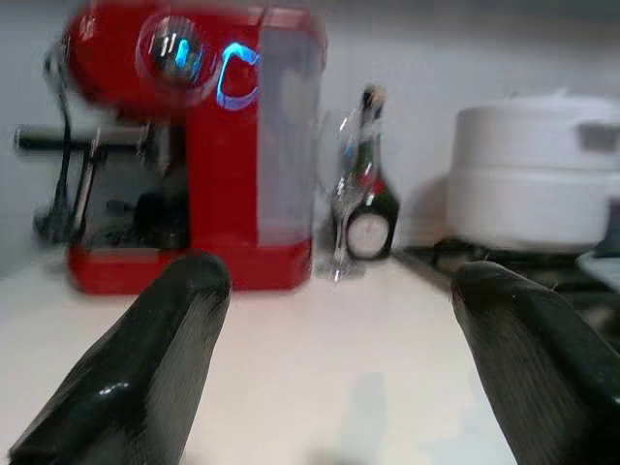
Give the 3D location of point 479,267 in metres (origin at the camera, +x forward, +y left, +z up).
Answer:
(0.095, -0.040, -0.009)

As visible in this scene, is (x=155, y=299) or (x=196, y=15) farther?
(x=196, y=15)

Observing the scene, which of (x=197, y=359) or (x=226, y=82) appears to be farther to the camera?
(x=226, y=82)

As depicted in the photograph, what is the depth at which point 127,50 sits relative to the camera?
1.118 ft

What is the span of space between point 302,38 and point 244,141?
118 millimetres

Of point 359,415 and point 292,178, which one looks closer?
point 359,415

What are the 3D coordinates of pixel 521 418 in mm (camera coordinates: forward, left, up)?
(72, -38, -34)

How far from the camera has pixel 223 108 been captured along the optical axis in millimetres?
370

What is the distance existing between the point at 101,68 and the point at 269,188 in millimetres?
181

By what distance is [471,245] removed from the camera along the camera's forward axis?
1.672 feet

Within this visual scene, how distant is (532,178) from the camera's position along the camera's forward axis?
17.12 inches

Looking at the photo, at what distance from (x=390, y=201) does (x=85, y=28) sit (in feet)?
1.284

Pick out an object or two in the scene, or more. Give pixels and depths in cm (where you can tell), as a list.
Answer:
- wine glass (348, 214)
- dark bottle (373, 203): 53.1 cm
- big white pot (528, 174): 43.6 cm
- red coffee machine (185, 145): 37.7 cm

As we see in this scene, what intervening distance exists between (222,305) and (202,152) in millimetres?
308

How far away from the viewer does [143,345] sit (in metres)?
0.062

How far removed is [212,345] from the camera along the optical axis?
9.2 cm

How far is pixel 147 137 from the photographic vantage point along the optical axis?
411 millimetres

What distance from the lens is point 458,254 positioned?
51.9 cm
